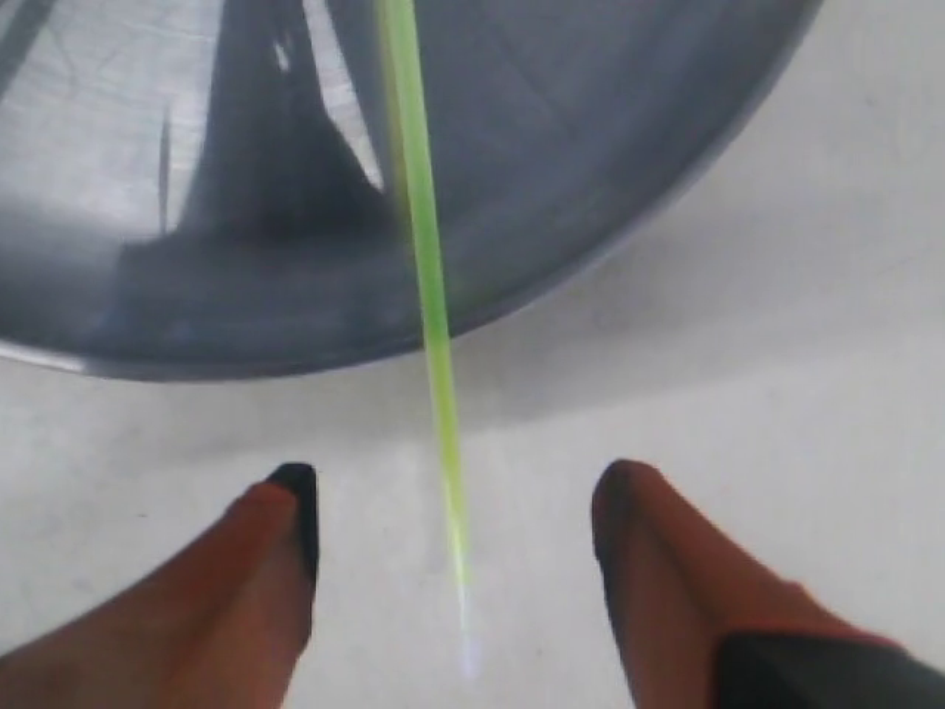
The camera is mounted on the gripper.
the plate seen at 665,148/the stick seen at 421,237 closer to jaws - the stick
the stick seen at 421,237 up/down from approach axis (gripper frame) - 3.4 cm up
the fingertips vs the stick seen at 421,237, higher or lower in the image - lower
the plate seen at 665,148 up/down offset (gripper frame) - 5.2 cm up
